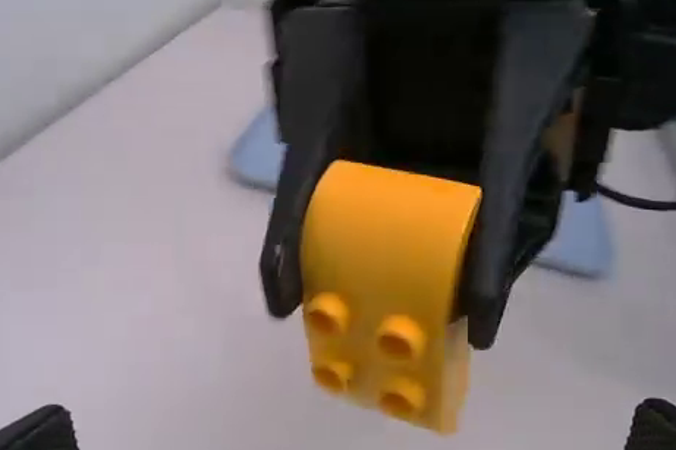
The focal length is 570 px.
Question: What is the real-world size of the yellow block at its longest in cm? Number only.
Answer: 4.8

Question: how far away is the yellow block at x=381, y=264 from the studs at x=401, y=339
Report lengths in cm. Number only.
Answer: 1.4

